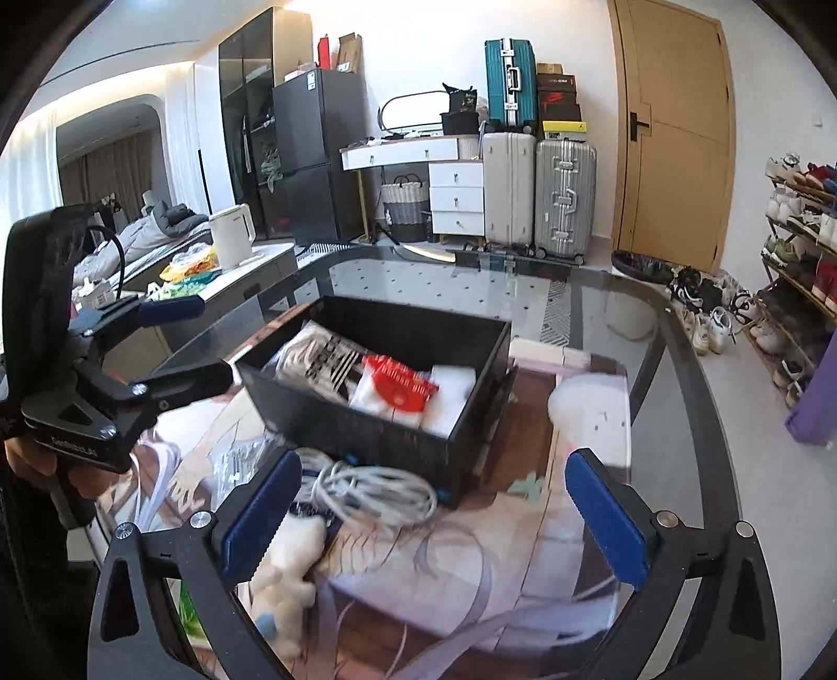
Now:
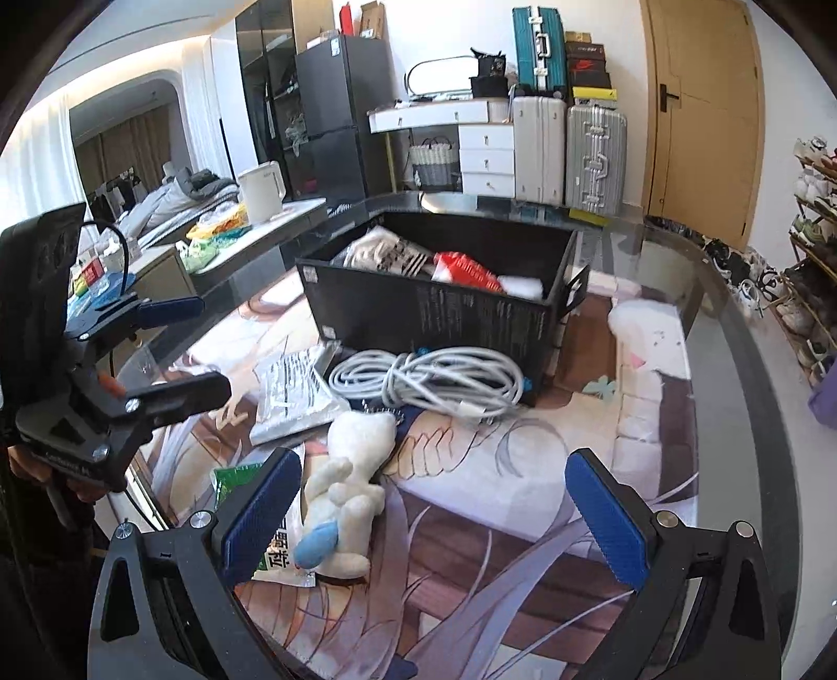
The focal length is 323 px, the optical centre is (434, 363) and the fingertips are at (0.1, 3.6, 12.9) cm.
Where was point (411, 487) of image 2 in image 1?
[339, 583]
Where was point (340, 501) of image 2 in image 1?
[275, 600]
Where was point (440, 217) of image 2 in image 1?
[374, 306]
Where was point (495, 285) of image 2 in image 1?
[422, 387]
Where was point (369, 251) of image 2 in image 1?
[299, 354]
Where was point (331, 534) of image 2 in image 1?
[269, 625]
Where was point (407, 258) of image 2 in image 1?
[337, 358]
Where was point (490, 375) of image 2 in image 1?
[402, 495]
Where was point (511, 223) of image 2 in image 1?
[444, 314]
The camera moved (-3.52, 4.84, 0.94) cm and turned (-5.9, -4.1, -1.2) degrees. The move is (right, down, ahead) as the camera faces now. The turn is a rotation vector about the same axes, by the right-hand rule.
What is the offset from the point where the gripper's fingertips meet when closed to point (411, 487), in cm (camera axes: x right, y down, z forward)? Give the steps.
In image 1: (339, 583)
Lens distortion: too large to triangulate
Depth ≈ 15.9 cm
Right of the camera ≈ -1.2 cm
Down from the camera ≈ 6.5 cm
From the fingertips = (right, down, depth) − fingertips = (-1.2, 6.5, 15.9) − (0.1, 3.6, 12.9) = (-1.3, 2.9, 3.0) cm
If I closed now, would that point be between the fingertips? no
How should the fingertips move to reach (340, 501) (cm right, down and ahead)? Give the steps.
In image 1: (275, 600)
Lens distortion: too large to triangulate
Depth ≈ 11.9 cm
Right of the camera ≈ -3.8 cm
Down from the camera ≈ 5.6 cm
From the fingertips = (right, down, depth) − fingertips = (-3.8, 5.6, 11.9) − (0.1, 3.6, 12.9) = (-3.9, 2.0, -1.0) cm
If I closed now, would that point be between the fingertips? maybe
